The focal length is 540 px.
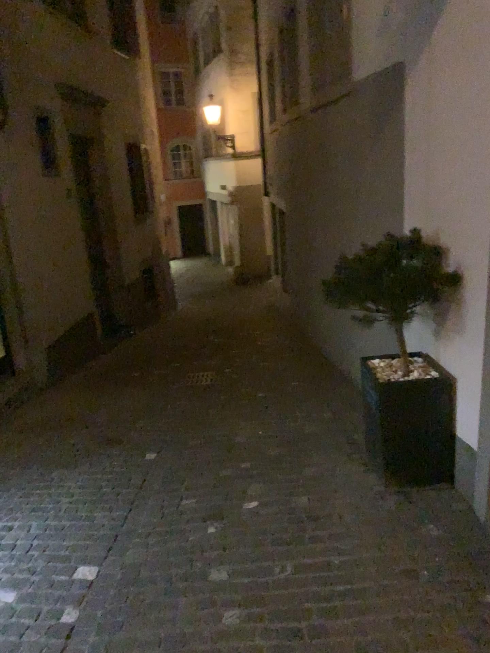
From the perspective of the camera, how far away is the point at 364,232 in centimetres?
447

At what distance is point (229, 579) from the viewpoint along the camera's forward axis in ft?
8.34

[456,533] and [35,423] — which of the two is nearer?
[456,533]

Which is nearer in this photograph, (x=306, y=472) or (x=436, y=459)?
(x=436, y=459)

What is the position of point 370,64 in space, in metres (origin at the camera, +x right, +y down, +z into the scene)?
(0.94, -1.91, 4.05)

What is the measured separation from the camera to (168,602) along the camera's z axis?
243 cm

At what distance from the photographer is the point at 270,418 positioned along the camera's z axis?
15.6 ft

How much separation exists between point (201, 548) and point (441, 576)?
1167 millimetres

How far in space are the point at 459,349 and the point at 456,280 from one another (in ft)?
1.26

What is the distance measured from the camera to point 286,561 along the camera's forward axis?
2.63 metres

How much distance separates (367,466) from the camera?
3.57 metres

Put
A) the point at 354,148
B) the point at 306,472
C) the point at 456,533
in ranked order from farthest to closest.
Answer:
the point at 354,148
the point at 306,472
the point at 456,533

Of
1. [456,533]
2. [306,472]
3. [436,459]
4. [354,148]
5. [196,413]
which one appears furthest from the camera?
[196,413]

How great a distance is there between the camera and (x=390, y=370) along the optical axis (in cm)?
320

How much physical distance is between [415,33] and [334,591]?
305 centimetres

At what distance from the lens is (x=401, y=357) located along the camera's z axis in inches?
129

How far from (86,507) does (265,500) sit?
43.0 inches

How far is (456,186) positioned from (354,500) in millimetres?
1832

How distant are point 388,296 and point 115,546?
1975 mm

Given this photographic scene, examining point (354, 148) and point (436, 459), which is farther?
point (354, 148)

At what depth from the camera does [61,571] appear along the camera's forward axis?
2695mm

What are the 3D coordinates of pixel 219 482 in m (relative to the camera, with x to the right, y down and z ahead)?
(-0.16, 1.07, 3.56)

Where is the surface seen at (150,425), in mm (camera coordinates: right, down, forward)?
(-807, 923, 4699)
